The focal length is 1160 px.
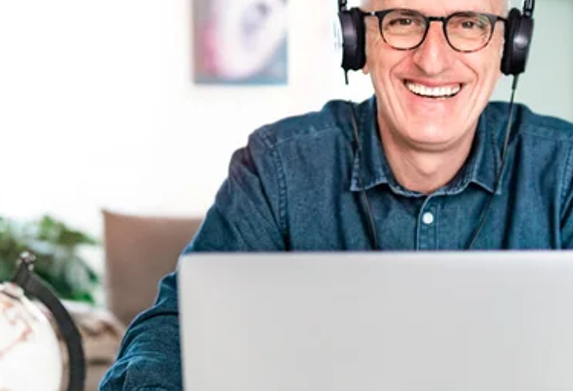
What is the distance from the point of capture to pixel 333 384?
2.88 ft

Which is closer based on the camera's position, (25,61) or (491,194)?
(491,194)

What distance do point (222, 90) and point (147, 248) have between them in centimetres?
181

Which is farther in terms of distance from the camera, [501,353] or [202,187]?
[202,187]

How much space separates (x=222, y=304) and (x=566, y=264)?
0.26 m

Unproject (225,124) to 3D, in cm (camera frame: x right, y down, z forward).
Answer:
(-27, -32, 522)

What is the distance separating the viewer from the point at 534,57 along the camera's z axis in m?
4.85

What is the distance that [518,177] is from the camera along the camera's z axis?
1597 mm

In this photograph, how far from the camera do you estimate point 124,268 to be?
3574mm

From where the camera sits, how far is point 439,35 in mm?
1552

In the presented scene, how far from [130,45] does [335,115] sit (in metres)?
3.52

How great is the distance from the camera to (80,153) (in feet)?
16.4

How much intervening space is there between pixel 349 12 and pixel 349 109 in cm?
19

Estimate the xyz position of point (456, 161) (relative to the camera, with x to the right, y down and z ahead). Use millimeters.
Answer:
(239, -48, 1630)

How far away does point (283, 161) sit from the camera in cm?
163

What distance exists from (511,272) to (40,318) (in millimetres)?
384

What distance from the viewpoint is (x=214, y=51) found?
5.19 m

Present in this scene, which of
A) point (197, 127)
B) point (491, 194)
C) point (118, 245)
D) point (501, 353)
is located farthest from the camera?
point (197, 127)

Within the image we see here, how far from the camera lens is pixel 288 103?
5381 millimetres

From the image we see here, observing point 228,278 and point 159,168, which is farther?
point 159,168

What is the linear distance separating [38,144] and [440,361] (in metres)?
4.24

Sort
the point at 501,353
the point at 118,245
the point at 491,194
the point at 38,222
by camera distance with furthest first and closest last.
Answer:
the point at 38,222 > the point at 118,245 > the point at 491,194 > the point at 501,353

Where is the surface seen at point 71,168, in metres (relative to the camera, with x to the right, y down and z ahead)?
(-0.92, -0.11, 4.99)
